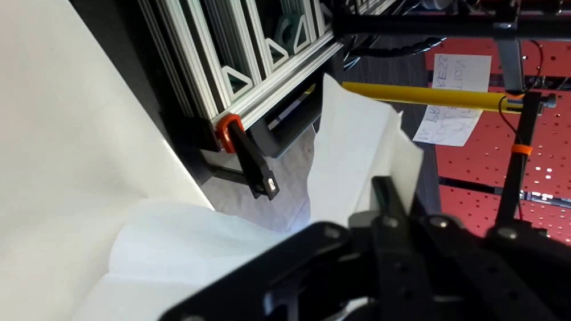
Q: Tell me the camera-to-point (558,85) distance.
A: Approximately 287 cm
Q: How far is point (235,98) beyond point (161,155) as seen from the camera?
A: Approximately 14 cm
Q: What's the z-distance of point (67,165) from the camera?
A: Approximately 25 cm
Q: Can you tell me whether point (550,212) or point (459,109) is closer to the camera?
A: Point (459,109)
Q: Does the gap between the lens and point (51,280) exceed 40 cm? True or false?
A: False
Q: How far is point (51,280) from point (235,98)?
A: Approximately 25 cm
